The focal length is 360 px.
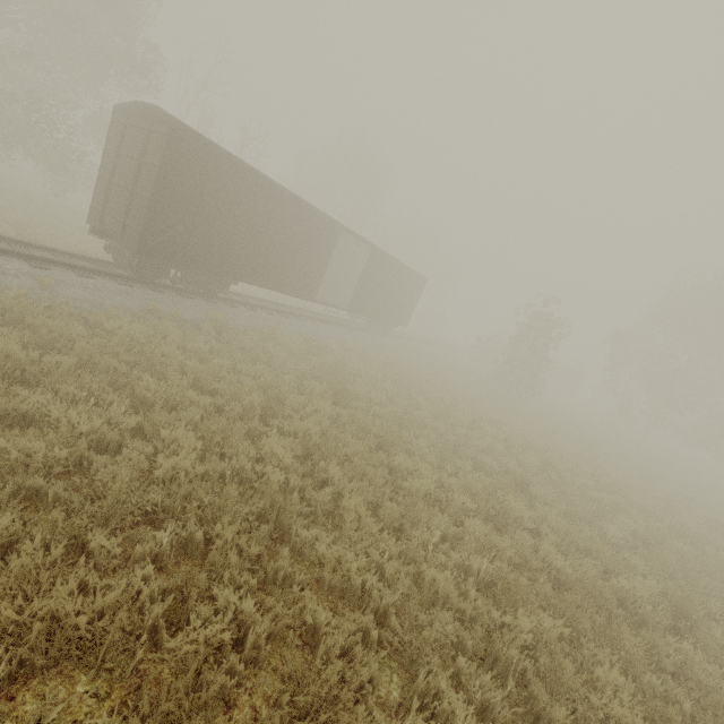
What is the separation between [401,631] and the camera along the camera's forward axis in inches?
143

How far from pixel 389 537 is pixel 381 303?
17.7 metres

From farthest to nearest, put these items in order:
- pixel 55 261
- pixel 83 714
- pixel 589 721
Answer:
pixel 55 261
pixel 589 721
pixel 83 714

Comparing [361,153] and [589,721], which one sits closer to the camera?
[589,721]

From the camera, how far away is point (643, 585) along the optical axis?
6.61 meters

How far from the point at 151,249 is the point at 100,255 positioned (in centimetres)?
553

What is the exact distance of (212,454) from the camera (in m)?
5.67

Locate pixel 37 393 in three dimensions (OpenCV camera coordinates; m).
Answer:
(-4.58, 0.44, 5.12)

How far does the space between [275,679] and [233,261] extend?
469 inches

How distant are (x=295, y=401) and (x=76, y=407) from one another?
443 centimetres

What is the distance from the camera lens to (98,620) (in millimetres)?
2986

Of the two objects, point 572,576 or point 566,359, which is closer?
point 572,576

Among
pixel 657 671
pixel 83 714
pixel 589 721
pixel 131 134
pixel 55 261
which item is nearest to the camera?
pixel 83 714

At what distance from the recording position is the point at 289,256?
571 inches

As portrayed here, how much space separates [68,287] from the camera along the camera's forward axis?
9148 mm

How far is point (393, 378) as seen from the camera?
14.4 metres

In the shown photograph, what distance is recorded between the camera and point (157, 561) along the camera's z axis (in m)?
3.79

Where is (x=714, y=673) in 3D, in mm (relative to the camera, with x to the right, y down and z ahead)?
(4818, 4261, 4949)

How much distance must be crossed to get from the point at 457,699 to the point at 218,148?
12.8m

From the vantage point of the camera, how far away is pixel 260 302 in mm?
17547

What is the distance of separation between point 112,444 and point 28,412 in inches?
47.5

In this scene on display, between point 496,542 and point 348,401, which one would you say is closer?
point 496,542

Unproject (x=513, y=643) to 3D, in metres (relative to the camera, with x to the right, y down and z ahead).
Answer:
(1.82, 3.39, 4.36)
